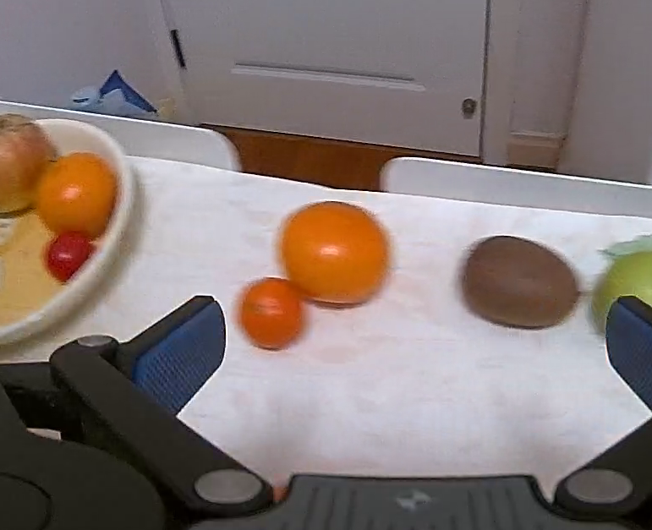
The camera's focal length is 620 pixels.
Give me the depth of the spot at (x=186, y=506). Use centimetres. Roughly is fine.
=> 6cm
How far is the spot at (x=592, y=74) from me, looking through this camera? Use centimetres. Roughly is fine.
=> 89cm
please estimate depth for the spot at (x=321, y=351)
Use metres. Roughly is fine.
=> 0.34m
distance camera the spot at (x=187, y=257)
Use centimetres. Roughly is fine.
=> 39cm
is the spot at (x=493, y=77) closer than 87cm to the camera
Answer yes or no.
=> no
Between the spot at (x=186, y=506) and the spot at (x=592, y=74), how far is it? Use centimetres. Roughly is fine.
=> 99cm
